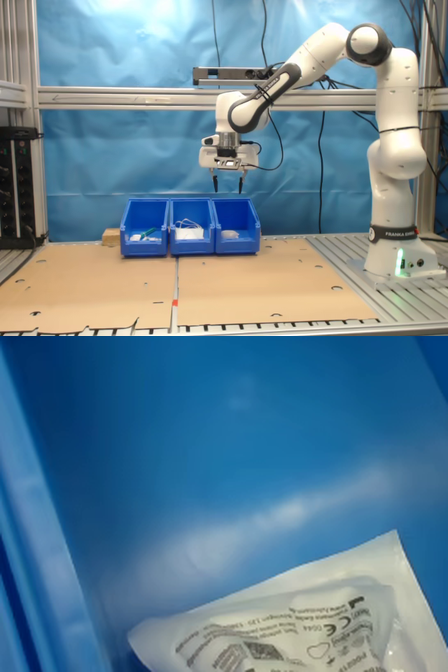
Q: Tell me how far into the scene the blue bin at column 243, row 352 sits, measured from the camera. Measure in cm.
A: 34 cm
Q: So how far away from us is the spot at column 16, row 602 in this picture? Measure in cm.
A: 19 cm
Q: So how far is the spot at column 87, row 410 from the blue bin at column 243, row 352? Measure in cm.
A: 6 cm
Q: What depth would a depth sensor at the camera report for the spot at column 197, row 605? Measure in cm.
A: 31 cm
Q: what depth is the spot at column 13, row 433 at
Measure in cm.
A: 20 cm
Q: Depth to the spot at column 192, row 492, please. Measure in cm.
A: 32 cm
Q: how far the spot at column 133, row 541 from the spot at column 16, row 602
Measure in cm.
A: 13 cm
